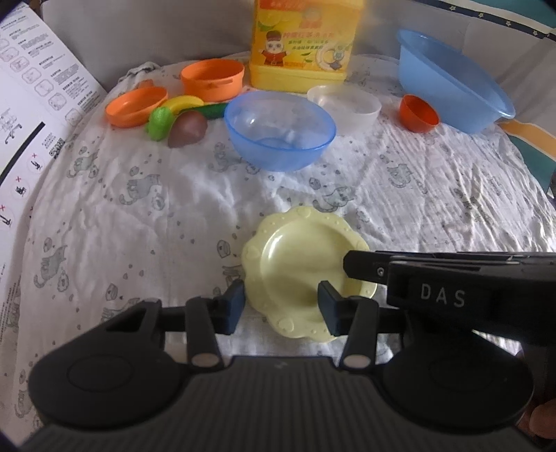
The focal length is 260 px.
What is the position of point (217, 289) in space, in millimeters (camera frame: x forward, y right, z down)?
(178, -45, 48)

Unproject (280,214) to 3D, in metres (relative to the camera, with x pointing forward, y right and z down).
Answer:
(0.178, 0.000, -0.006)

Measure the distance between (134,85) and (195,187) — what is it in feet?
0.912

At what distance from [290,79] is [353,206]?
0.753ft

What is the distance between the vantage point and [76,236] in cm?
19.0

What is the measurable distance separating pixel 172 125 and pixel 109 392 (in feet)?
0.882

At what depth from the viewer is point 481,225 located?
241 millimetres

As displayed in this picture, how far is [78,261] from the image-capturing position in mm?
177

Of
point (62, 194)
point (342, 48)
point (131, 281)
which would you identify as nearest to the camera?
point (131, 281)

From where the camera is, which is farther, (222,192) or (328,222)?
(222,192)

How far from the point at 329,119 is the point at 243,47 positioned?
0.315m

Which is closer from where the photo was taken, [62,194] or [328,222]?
[328,222]

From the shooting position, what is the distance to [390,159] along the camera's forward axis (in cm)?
28.6

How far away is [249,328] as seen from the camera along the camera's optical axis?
16.1 cm

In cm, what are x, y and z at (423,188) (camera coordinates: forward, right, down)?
(26.5, 16.5, -4.0)

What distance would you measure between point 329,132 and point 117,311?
23.8 centimetres

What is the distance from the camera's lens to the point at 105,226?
0.200m

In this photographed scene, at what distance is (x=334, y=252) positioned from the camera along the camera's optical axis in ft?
0.586

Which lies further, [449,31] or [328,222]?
[449,31]

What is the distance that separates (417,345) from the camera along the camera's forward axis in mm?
62

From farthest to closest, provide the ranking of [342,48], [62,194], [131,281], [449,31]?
[449,31], [342,48], [62,194], [131,281]

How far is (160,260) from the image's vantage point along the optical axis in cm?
18.6

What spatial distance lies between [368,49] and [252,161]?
1.362 feet
